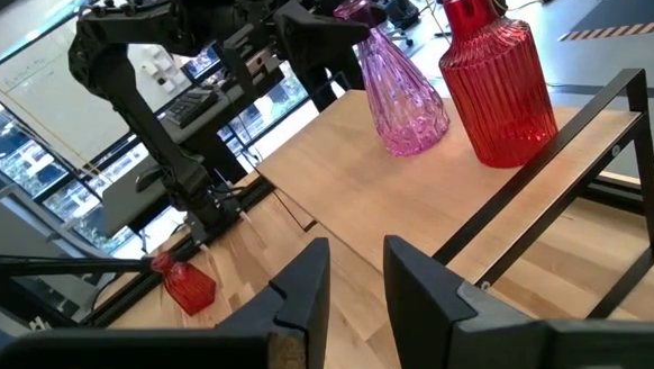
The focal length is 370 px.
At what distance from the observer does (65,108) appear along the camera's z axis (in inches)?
107.36

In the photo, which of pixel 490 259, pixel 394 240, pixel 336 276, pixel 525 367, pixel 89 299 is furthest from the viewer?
pixel 89 299

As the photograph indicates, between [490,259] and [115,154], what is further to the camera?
[115,154]

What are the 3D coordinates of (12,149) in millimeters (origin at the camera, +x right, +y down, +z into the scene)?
(-2435, -274, 2763)

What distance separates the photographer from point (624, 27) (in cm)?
203.8

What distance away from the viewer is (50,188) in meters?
2.926

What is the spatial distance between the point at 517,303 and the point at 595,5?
286.5cm

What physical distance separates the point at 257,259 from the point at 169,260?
0.146 metres

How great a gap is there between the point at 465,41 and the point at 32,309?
85.6 centimetres

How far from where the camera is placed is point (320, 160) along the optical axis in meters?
0.453

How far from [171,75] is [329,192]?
2946 millimetres

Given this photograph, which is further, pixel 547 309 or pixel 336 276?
pixel 336 276

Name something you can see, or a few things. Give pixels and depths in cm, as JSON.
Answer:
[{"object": "pink vase", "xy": [399, 82], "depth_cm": 33.6}, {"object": "red vase", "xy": [494, 82], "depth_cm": 23.4}]

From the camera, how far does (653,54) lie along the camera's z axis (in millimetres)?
1757

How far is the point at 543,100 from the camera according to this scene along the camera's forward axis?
24.6 cm

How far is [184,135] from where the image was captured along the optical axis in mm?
1101

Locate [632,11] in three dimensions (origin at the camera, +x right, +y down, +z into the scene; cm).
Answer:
(175.6, -99.3, 211.6)

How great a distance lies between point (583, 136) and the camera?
0.840 feet
